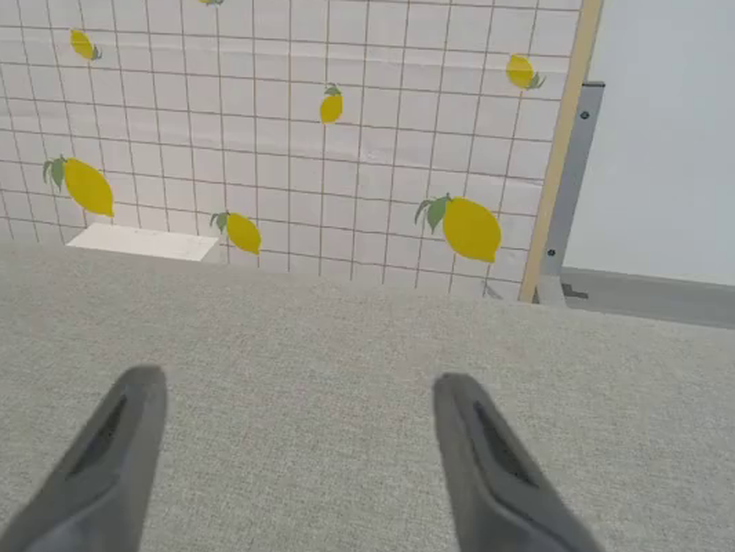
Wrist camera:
Q: distance between the surface at <577, 32> and the surface at <648, 363> in centimeters?
Answer: 54.6
Which is closer to where the photo was taken from, the surface at <87, 127> or the surface at <577, 32>?
Answer: surface at <577, 32>
Can you tell if the surface at <475, 319> is more than 25 cm away from the camera? Answer yes or no.
Answer: Yes.
Between the surface at <568, 458> and the surface at <648, 363>, which is nearer the lens?
Answer: surface at <568, 458>
the depth at the surface at <370, 478> in centimeters?
Answer: 30.0
What's the distance to the surface at <126, 218> from the camera position in centimeters?
Answer: 104.5
Based on this photo, what's the distance between the surface at <126, 218> and the surface at <475, 319> in centimeters?
Answer: 76.0
